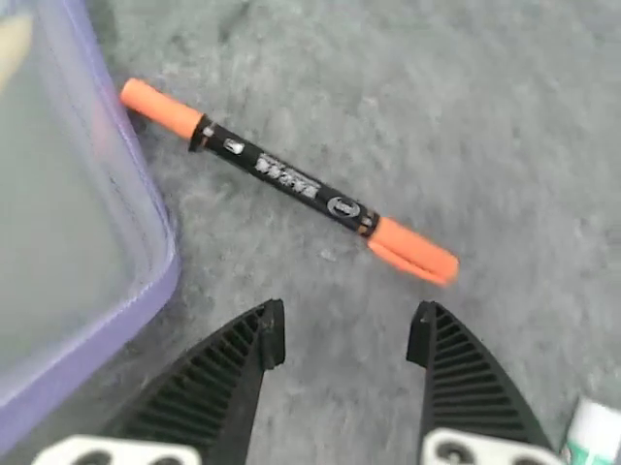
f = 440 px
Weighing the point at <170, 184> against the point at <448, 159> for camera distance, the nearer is the point at <170, 184>.
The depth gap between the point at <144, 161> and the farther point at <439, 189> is 36mm.
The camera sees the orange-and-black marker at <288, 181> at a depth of 179mm.
